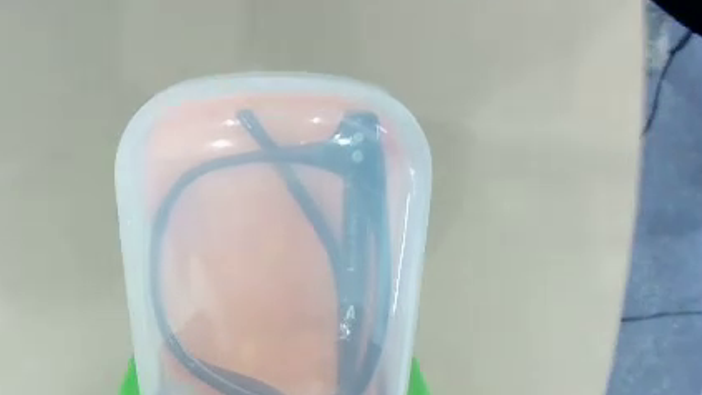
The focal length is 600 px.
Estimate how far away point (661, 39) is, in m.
1.034
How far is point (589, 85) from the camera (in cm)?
22.8
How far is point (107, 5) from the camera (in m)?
0.202
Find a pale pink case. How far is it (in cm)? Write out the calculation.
Position in the image: (256, 228)
Endpoints: (134, 339), (414, 332)
Size in the image = sqrt((414 - 134)^2 + (339 - 332)^2) = 280 px
True size: about 5.6 cm
Depth = focal length * true size / size in the image = 600 * 5.6 / 280 = 12.0 cm
